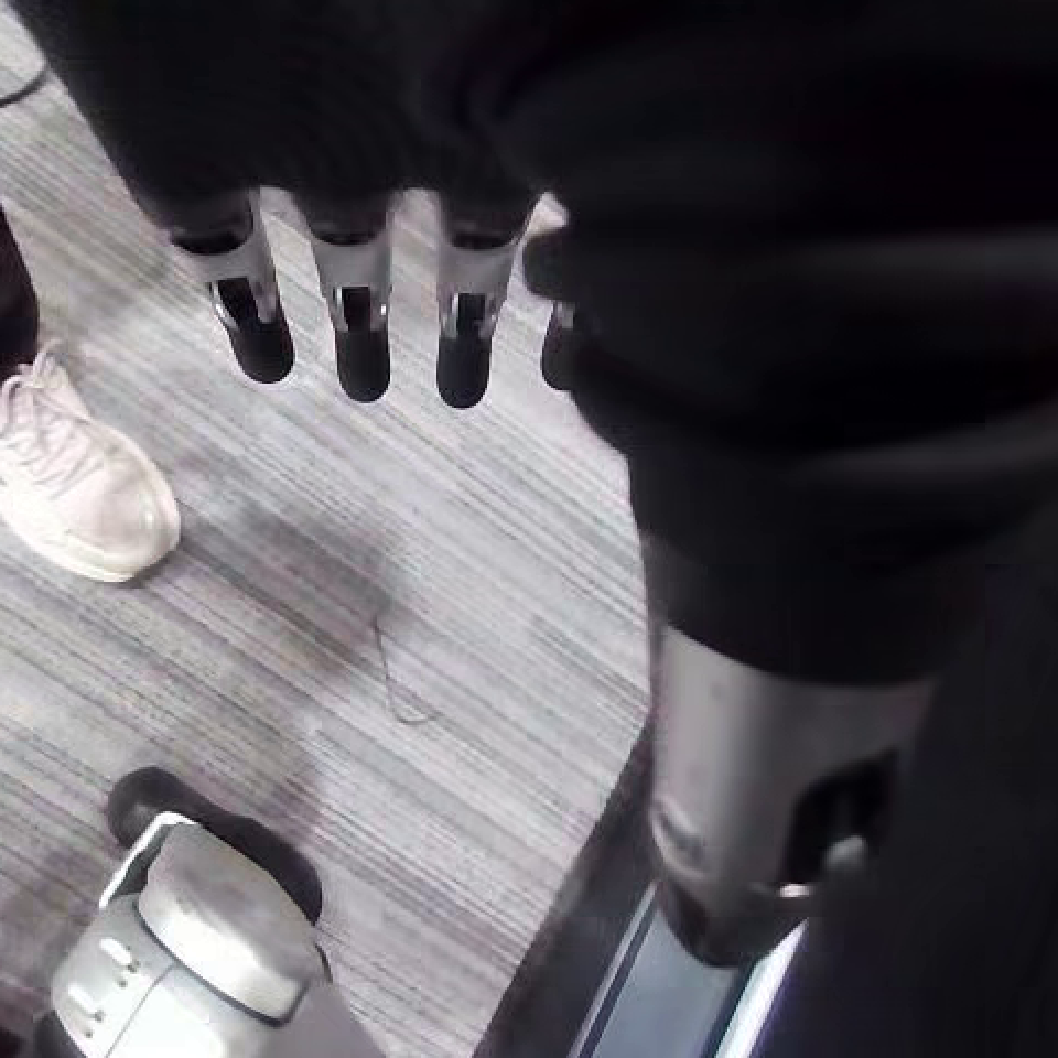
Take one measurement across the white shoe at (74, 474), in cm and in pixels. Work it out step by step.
True size ≈ 10.7 cm
Edge pixels: (9, 525), (124, 436)
Size in pixels = √((124 - 9)² + (525 - 436)²) = 145 px
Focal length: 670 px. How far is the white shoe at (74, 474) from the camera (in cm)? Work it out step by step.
Depth = focal length · true size / size in pixels = 670 · 10.7 / 145 = 49.4 cm
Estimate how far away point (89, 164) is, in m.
0.590
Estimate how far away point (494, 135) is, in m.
0.065
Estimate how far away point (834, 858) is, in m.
0.089
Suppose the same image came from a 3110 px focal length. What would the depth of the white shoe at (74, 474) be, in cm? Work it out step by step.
Depth = focal length · true size / size in pixels = 3110 · 10.7 / 145 = 229.5 cm
